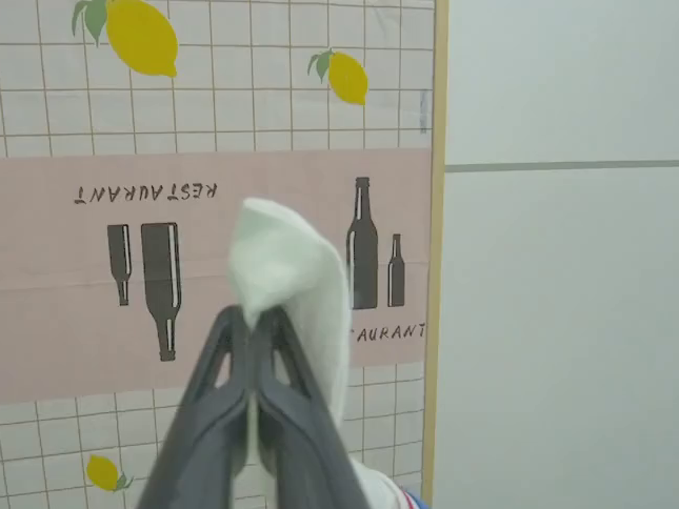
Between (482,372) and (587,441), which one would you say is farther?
(587,441)

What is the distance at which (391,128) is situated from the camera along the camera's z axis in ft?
2.35

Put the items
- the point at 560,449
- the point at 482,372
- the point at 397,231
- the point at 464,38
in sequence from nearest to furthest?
the point at 397,231 → the point at 464,38 → the point at 482,372 → the point at 560,449

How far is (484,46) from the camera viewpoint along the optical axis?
96.1 centimetres

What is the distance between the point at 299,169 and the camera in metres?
0.67

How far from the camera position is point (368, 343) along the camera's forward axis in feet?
2.44

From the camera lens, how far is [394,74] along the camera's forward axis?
0.71 meters

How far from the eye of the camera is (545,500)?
115.4 centimetres

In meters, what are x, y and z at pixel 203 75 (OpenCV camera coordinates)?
(-0.162, -0.218, 0.611)

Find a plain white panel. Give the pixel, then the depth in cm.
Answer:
[646,324], 119.1 cm

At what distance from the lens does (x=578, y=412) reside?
3.782ft

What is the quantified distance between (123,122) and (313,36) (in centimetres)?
25.9

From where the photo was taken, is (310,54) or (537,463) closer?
(310,54)

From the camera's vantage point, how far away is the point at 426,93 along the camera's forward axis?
2.400ft

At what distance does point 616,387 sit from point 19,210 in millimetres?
1185

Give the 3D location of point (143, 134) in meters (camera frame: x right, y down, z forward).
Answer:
(-0.232, -0.146, 0.590)

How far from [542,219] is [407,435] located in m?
0.51

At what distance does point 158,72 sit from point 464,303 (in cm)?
68.1
